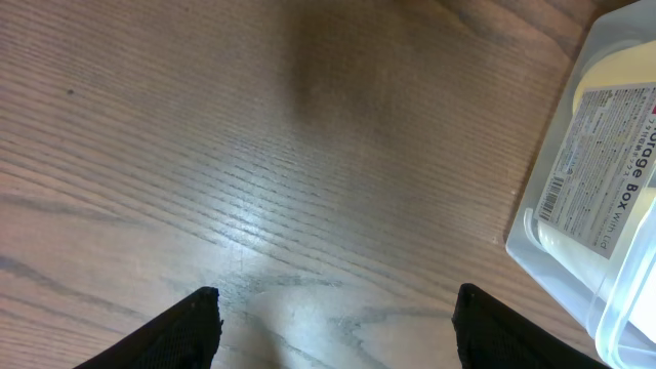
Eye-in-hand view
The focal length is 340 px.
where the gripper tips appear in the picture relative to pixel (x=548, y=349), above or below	Above.
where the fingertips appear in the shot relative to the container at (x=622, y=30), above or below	Below.
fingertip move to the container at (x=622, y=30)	Right 16.8 centimetres, up 7.0 centimetres and forward 14.1 centimetres.
